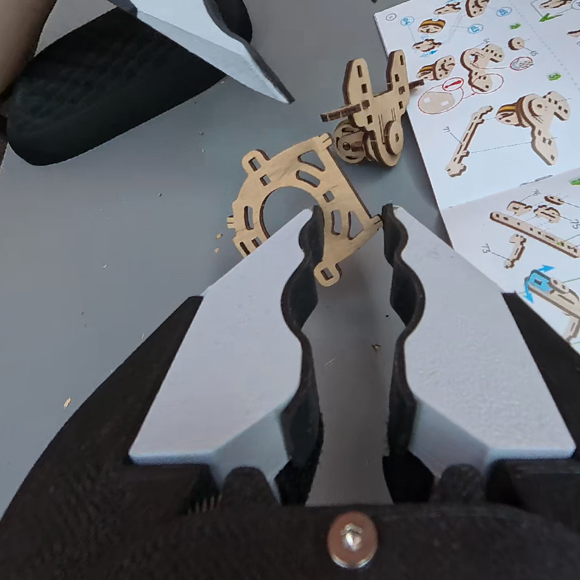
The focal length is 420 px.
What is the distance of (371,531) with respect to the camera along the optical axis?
0.05 metres

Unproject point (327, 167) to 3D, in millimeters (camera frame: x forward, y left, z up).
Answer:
(137, -14, 42)

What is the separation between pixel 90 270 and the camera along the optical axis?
0.809 feet

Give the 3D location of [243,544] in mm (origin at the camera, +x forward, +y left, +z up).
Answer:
(55, 4, -30)

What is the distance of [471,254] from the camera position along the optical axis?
0.15 m

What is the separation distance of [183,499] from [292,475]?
100mm

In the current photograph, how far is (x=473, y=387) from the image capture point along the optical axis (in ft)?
0.23

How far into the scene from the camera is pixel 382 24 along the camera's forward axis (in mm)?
227

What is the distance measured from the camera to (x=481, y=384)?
7.1cm

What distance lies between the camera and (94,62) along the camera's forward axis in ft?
1.00

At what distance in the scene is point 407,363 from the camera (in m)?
0.08

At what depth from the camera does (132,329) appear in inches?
8.55

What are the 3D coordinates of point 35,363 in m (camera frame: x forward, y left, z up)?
(0.234, 0.119, -0.033)
